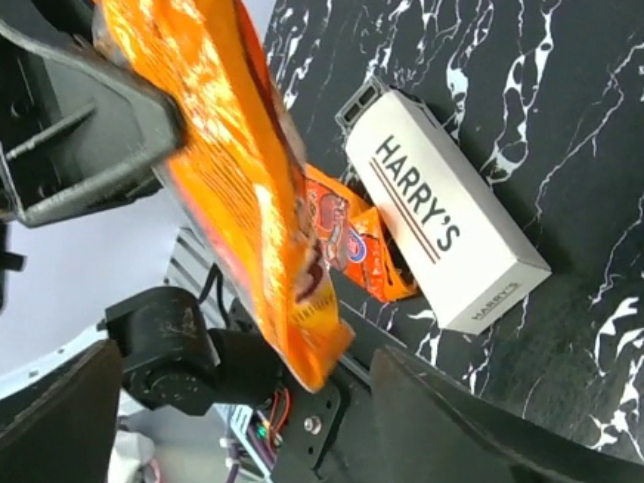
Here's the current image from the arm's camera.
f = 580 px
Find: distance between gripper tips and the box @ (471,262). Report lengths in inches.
8.1 inches
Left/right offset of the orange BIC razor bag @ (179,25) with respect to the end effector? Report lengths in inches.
left by 0.6 inches
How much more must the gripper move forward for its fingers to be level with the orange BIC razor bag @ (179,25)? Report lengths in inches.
2.4 inches
